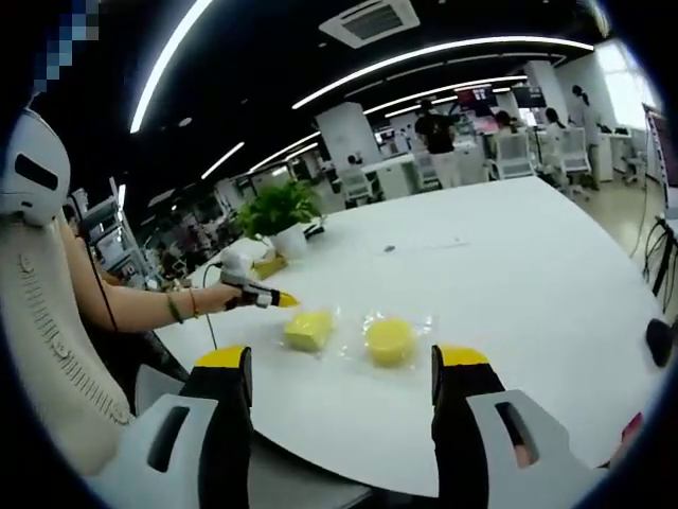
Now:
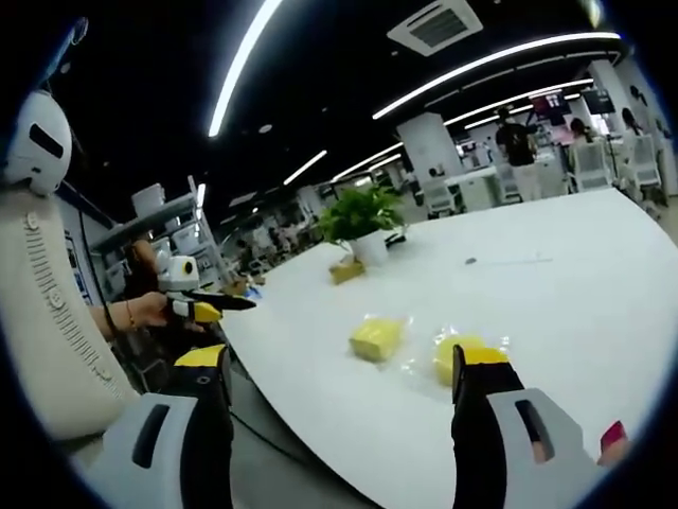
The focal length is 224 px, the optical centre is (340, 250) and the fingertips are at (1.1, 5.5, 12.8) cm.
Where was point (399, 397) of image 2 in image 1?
[340, 382]
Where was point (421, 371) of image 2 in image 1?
[355, 356]
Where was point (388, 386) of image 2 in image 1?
[327, 373]
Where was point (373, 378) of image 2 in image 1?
[312, 366]
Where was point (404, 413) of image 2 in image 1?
[348, 395]
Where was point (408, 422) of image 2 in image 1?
[354, 404]
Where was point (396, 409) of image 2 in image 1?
[341, 393]
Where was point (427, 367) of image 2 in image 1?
[360, 352]
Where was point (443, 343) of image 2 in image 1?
[371, 327]
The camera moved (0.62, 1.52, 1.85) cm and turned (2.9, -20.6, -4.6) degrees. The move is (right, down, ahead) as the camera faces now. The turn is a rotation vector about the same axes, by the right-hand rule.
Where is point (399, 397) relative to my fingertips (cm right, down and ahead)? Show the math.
Same point in image 1: (340, 382)
Lens distortion: too large to triangulate
Depth by eye ≈ 27.2 cm
Right of the camera ≈ 8.8 cm
Down from the camera ≈ 21.7 cm
Offset = (right, down, depth) − fingertips = (8.8, 21.7, 27.2) − (1.1, 5.5, 12.8) = (7.7, 16.2, 14.4) cm
If I closed now, would that point be between the fingertips? no
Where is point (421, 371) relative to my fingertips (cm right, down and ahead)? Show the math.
Same point in image 1: (355, 356)
Lens distortion: too large to triangulate
Depth by eye ≈ 30.3 cm
Right of the camera ≈ 12.8 cm
Down from the camera ≈ 19.3 cm
Offset = (right, down, depth) − fingertips = (12.8, 19.3, 30.3) − (1.1, 5.5, 12.8) = (11.7, 13.8, 17.5) cm
If I closed now, would that point be between the fingertips? no
